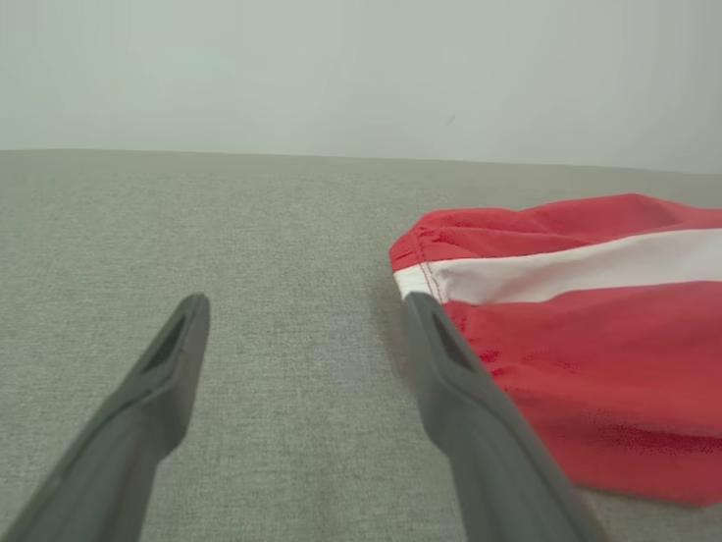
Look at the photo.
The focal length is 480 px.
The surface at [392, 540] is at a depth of 0.166 m.
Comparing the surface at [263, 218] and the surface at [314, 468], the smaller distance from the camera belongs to the surface at [314, 468].
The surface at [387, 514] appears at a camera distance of 0.172 m.
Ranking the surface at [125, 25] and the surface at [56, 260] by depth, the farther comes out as the surface at [125, 25].
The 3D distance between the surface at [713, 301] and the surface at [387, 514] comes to 0.165 m.
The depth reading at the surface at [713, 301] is 0.218 m.
